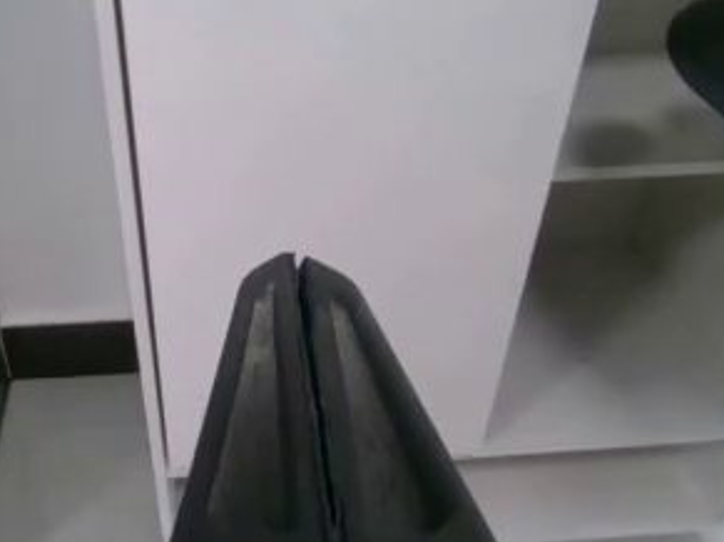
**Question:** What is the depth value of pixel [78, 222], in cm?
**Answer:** 58.5 cm

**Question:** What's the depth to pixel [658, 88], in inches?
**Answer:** 21.1 in

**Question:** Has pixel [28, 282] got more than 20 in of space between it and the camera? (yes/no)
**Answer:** Yes

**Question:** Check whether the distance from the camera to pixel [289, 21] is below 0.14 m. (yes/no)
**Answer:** No

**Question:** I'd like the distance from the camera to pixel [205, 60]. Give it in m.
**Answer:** 0.315 m

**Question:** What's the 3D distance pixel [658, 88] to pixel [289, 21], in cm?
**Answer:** 30.3 cm

